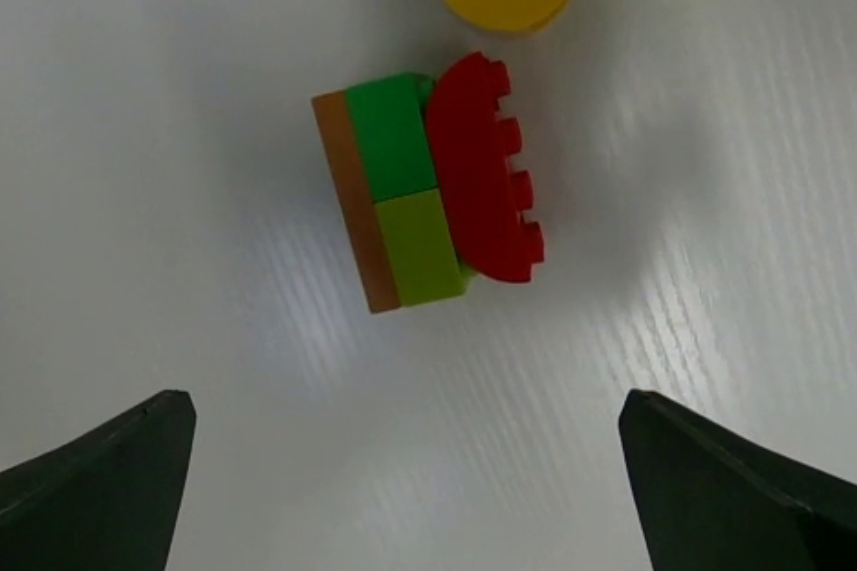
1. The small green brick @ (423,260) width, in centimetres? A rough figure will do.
Approx. 2 cm
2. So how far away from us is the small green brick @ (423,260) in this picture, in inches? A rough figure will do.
Approx. 8 in
